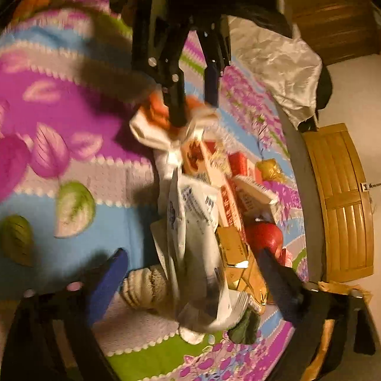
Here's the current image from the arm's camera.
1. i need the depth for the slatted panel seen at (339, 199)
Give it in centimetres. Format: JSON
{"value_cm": 118.6}
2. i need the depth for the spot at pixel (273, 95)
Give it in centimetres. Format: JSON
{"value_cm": 110.3}
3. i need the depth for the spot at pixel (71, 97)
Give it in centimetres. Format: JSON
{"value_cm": 14.0}
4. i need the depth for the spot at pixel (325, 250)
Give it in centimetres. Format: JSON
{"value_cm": 118.7}
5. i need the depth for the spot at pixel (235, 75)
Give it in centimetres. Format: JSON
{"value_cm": 54.6}
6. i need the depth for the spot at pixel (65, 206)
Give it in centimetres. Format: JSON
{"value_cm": 12.4}
